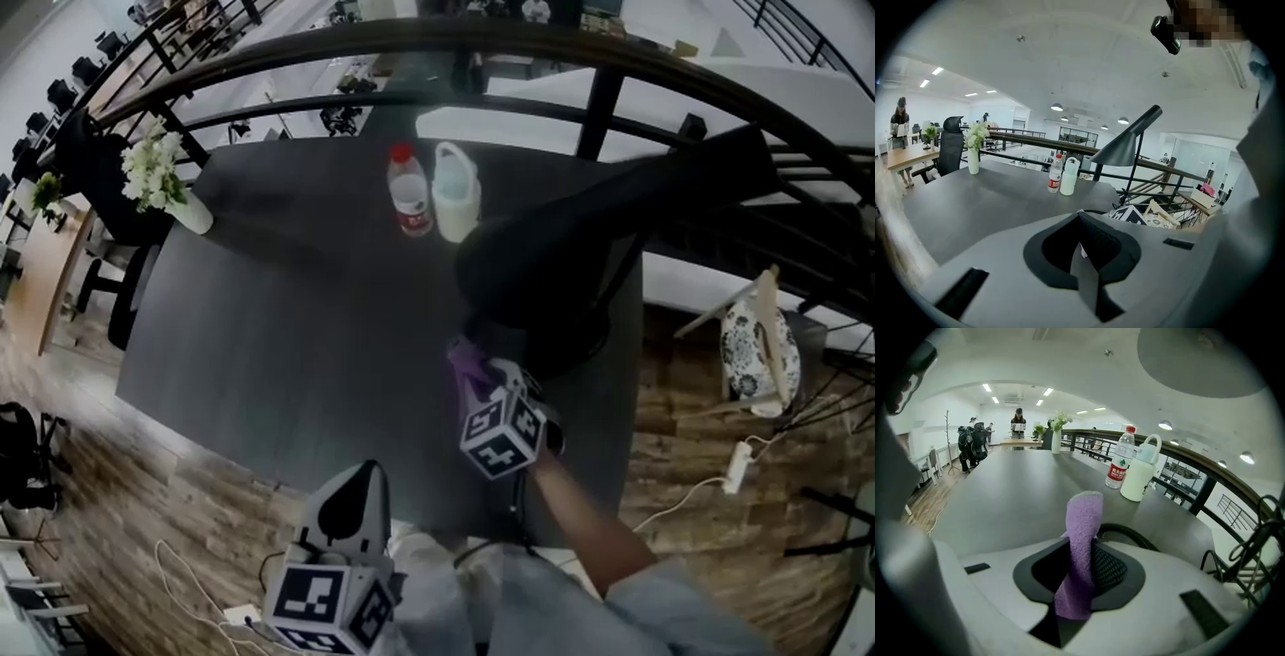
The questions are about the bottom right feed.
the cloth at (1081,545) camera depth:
0.089 meters
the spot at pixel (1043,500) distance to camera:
0.230 meters
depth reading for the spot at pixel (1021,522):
0.162 meters
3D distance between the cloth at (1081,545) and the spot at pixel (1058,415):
0.745 meters
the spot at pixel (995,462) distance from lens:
0.399 meters
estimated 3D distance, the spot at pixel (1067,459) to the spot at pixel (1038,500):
0.453 meters
